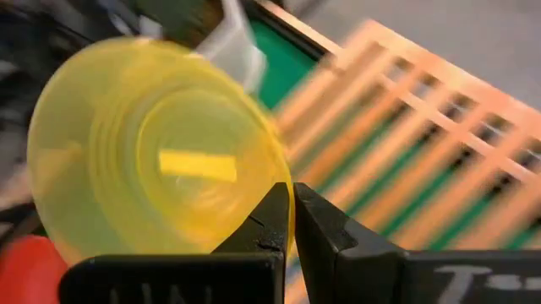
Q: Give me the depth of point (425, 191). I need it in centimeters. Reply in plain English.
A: Point (425, 191) is at a depth of 19.2 cm.
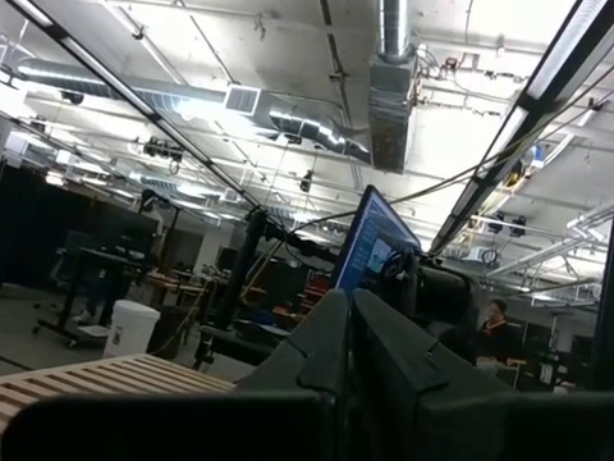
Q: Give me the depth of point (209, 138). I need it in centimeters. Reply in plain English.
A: Point (209, 138) is at a depth of 527.2 cm.
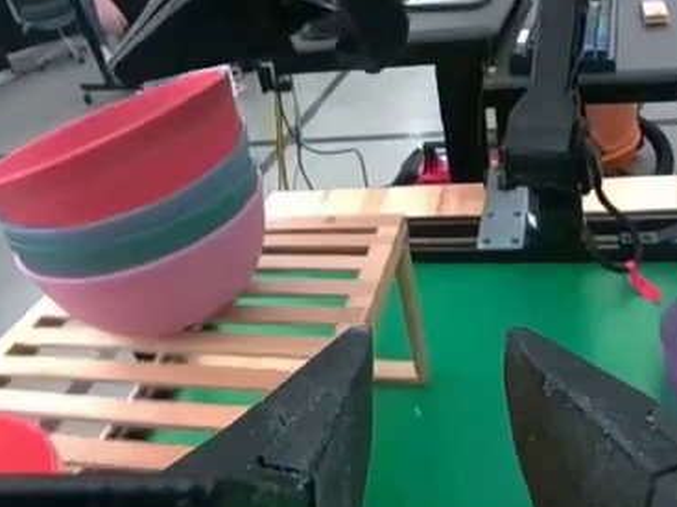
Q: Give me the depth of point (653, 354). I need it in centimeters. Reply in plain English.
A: Point (653, 354) is at a depth of 49.8 cm.
